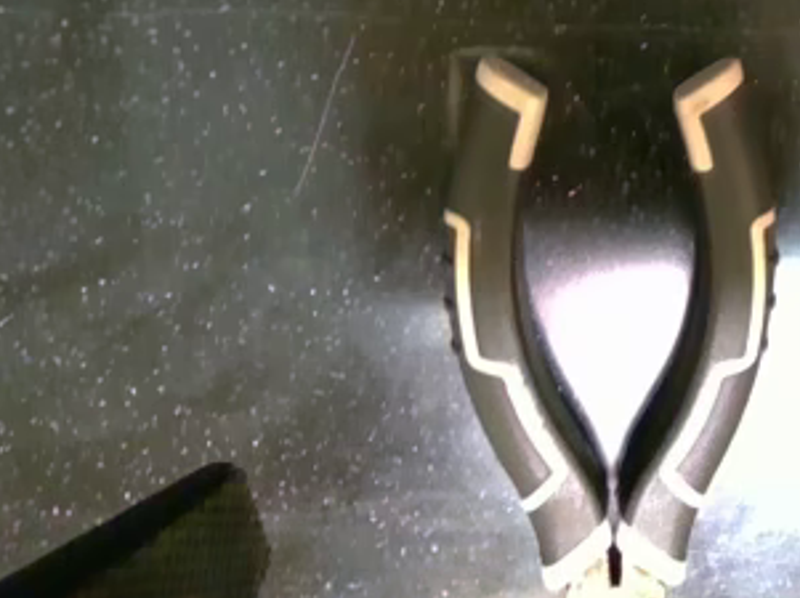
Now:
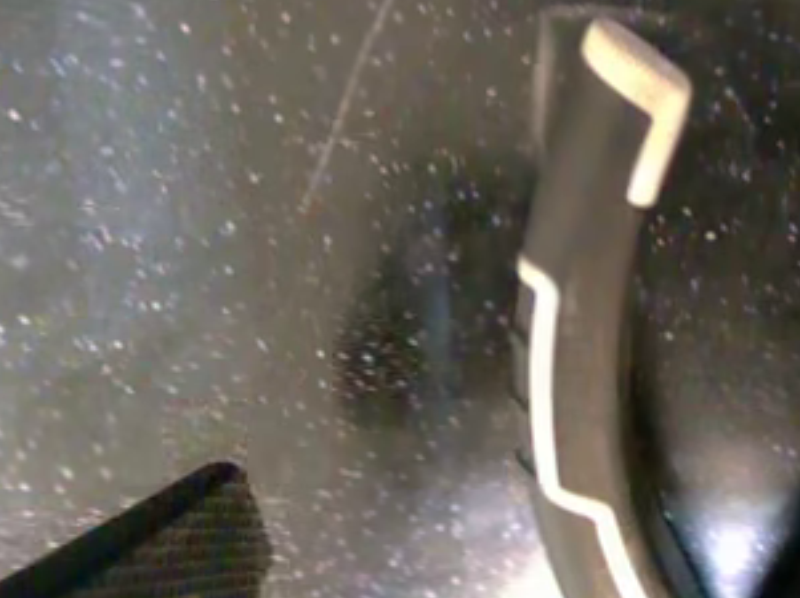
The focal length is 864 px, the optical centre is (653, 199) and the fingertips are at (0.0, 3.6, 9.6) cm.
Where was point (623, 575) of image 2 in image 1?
[526, 416]
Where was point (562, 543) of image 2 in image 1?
[483, 398]
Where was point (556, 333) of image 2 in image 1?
[471, 254]
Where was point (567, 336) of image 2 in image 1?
[478, 256]
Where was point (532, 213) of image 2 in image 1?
[452, 184]
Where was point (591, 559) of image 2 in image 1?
[503, 406]
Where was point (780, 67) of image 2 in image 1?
[607, 80]
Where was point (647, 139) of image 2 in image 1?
[518, 128]
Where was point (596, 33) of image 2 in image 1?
[483, 63]
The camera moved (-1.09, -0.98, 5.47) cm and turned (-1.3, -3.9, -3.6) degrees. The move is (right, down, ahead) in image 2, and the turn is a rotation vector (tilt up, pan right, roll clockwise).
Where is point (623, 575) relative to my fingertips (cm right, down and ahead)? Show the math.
Same point in image 1: (526, 416)
Lens distortion: small
Corrected for the turn = (526, 416) rotated by (1.3, 3.9, 3.6) degrees = (574, 387)
Shift in y = 387 - 575 = -188 px
Pixels from centre = 387 - 199 = 188 px
Depth = (focal length * move down - pixels from centre * move ahead) / shift = (864 * (-0.98) - 188 * 5.47) / (-188) = (-846.72 - 1028.36) / (-188) = -1875.08 / (-188) = 10.0 cm
Right of the camera = (x - centre x) * depth / focal length = (623 - 653) * 10.0 / 864 = -0.3 cm
Down from the camera = (y - centre y) * depth / focal length = (575 - 199) * 10.0 / 864 = 4.4 cm
From the fingertips = (right, down, depth) - fingertips = (-0.3, 4.4, 10.0) - (0.0, 3.6, 9.6) = (-0.3, 0.8, 0.4) cm
Would the fingertips close on that exact spot? yes
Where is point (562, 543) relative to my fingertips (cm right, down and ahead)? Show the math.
Same point in image 1: (483, 398)
Lens distortion: small
Corrected for the turn = (483, 398) rotated by (1.3, 3.9, 3.6) degrees = (533, 366)
Shift in y = 366 - 543 = -177 px
Pixels from centre = 366 - 199 = 167 px
Depth = (focal length * move down - pixels from centre * move ahead) / shift = (864 * (-0.98) - 167 * 5.47) / (-177) = (-846.72 - 913.49) / (-177) = -1760.21 / (-177) = 9.9 cm
Right of the camera = (x - centre x) * depth / focal length = (562 - 653) * 9.9 / 864 = -1.0 cm
Down from the camera = (y - centre y) * depth / focal length = (543 - 199) * 9.9 / 864 = 3.9 cm
From the fingertips = (right, down, depth) - fingertips = (-1.0, 3.9, 9.9) - (0.0, 3.6, 9.6) = (-1.0, 0.3, 0.3) cm
Would the fingertips close on that exact spot? yes
